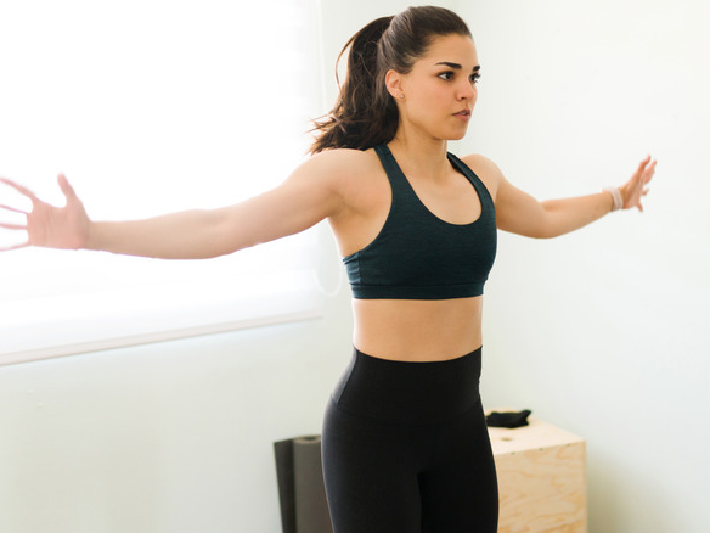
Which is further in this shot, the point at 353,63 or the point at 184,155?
the point at 184,155

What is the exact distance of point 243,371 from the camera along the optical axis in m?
2.85

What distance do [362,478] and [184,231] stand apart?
0.54 m

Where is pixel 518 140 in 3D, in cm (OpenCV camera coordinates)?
(62, -48, 281)

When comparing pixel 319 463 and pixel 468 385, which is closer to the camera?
pixel 468 385

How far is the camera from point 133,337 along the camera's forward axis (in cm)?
262

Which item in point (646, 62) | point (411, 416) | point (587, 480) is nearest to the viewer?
point (411, 416)

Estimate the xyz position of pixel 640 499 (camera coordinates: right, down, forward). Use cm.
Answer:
(91, 75, 235)

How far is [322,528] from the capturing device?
277 cm

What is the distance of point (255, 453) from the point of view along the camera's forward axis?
289 cm

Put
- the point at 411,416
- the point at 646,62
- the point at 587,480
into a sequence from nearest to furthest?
the point at 411,416
the point at 646,62
the point at 587,480

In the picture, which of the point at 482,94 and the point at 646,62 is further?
the point at 482,94

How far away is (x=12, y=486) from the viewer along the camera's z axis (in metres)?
2.51

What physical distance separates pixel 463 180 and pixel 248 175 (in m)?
1.41

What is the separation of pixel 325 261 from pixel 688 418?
4.76 feet

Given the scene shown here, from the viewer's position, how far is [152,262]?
266 cm

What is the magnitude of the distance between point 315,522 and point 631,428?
47.3 inches

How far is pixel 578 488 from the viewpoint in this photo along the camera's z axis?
91.4 inches

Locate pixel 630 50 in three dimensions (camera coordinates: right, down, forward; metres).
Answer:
(0.84, -0.66, 2.23)

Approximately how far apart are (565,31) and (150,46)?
4.67 feet

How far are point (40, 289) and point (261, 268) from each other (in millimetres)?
745

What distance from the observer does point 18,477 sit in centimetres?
252

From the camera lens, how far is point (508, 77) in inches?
111
